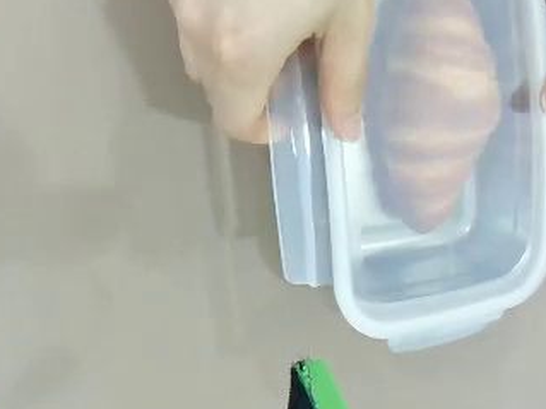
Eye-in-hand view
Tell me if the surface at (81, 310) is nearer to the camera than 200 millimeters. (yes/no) no
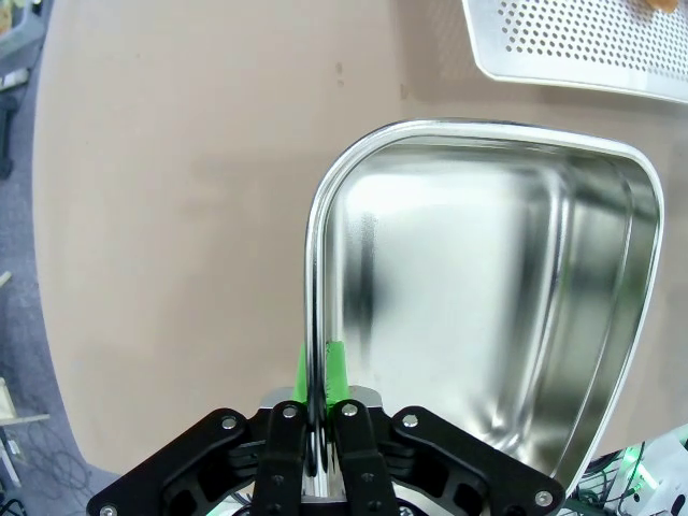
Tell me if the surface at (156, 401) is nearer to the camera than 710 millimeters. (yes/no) yes
